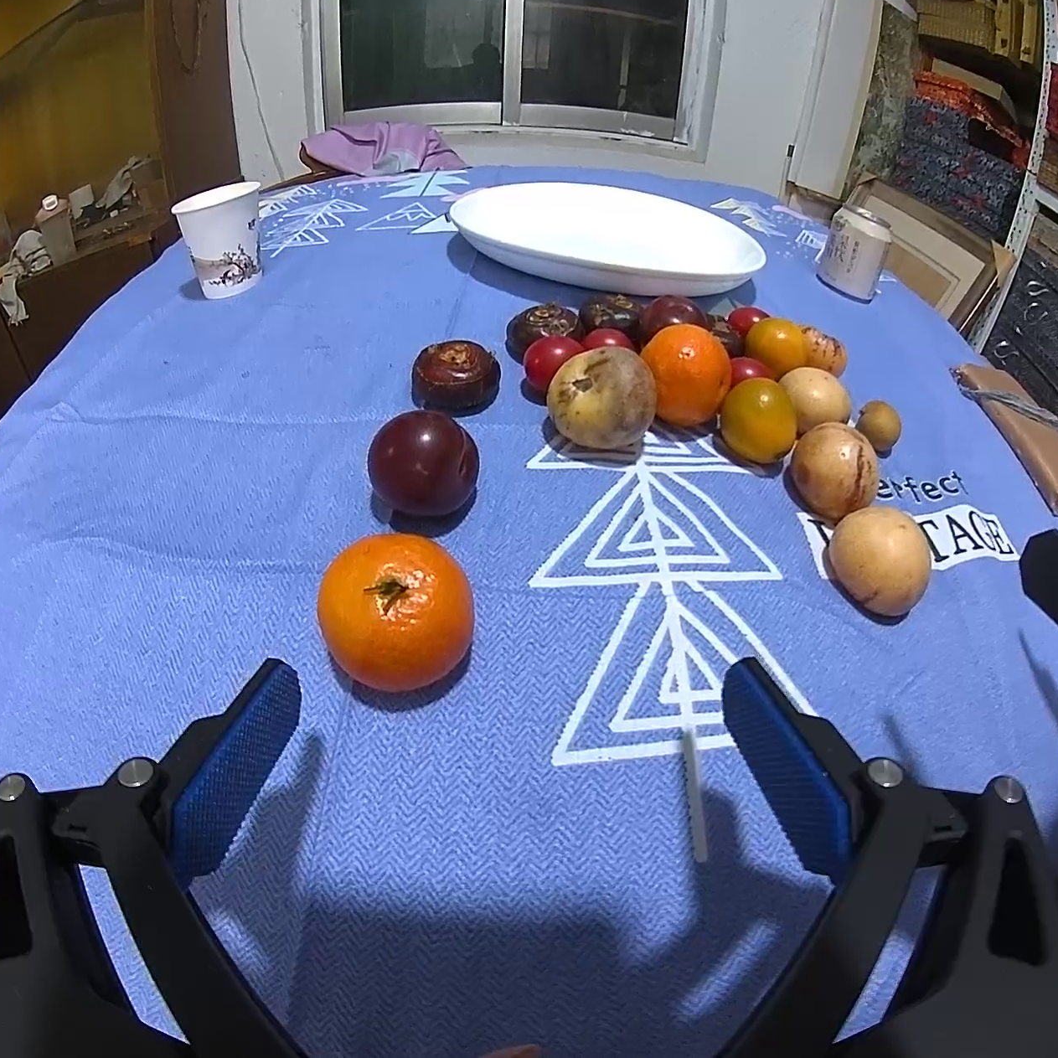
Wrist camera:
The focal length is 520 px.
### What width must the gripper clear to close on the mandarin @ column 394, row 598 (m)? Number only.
0.042

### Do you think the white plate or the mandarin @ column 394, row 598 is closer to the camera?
mandarin

